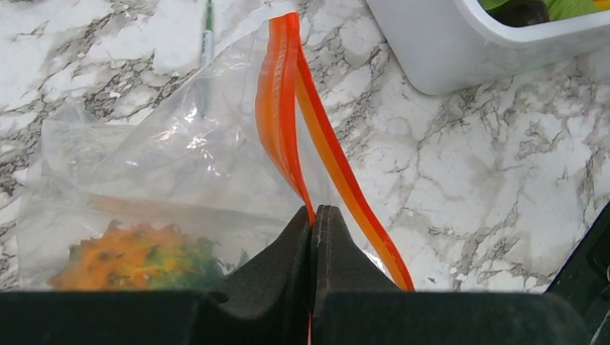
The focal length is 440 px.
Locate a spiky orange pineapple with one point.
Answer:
(133, 256)

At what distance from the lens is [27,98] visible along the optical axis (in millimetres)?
366

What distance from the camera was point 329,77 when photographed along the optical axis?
451 millimetres

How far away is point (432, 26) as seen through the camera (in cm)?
39.1

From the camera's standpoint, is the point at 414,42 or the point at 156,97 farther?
the point at 414,42

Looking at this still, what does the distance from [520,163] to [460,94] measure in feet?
0.34

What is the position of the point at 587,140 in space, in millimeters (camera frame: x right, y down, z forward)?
(355, -40, 521)

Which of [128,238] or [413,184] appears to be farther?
[413,184]

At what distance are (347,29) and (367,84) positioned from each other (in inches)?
2.76

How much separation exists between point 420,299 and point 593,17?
0.45m

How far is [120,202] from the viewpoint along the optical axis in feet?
1.09

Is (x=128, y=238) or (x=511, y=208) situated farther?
(x=511, y=208)

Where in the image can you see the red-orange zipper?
(281,105)

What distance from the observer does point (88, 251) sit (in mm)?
317

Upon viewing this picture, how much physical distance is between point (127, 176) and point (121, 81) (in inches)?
4.00

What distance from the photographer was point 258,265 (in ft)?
0.31

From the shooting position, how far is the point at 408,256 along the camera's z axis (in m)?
0.40

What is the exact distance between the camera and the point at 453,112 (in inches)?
18.85

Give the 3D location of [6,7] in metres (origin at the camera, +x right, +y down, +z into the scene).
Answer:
(-0.256, -0.142, 0.389)
